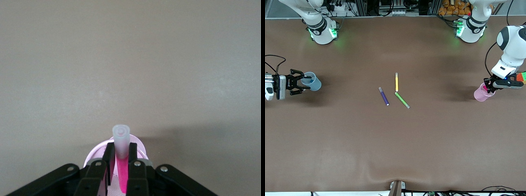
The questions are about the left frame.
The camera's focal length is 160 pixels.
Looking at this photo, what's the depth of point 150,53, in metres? around 0.316 metres
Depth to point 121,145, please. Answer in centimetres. around 14.4 centimetres
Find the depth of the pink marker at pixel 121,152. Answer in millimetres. around 150 millimetres
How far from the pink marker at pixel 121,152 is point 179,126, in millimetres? around 178 millimetres
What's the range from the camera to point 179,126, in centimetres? around 29.8 centimetres
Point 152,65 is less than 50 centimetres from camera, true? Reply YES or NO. YES
